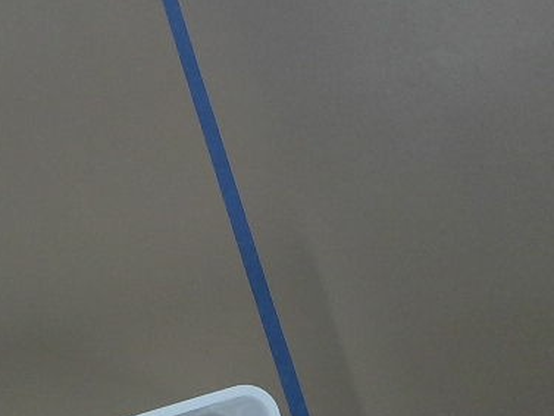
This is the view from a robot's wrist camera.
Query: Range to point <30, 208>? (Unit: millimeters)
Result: About 395 mm
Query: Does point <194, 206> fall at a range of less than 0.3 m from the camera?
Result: No
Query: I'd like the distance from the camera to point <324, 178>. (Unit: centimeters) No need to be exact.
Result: About 43 cm
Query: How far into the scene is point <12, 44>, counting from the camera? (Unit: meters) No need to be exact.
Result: About 0.42 m
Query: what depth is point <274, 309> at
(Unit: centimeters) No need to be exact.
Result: About 40 cm
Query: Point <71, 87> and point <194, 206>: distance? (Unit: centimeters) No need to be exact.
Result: About 11 cm
